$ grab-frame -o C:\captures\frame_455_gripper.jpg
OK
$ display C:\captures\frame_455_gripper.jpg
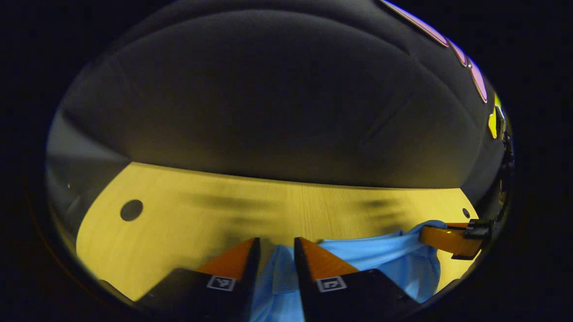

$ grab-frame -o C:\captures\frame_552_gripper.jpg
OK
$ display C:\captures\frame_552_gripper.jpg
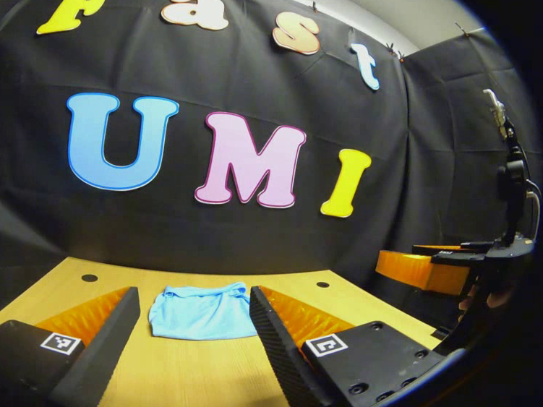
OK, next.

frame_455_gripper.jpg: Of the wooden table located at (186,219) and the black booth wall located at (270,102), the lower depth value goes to the black booth wall.
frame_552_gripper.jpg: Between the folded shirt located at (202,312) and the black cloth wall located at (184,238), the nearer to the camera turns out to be the folded shirt.
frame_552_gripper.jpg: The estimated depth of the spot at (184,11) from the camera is 47 centimeters.
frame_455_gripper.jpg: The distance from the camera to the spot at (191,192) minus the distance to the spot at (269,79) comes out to 9 centimeters.
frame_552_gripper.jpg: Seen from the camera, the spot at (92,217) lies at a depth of 52 centimeters.
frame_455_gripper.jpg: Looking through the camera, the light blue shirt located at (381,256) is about 14 centimeters away.
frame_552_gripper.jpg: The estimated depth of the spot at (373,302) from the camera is 67 centimeters.
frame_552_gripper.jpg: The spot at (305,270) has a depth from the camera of 91 centimeters.
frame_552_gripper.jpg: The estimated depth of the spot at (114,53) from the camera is 42 centimeters.
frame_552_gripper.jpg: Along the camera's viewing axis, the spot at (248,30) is 57 centimeters out.
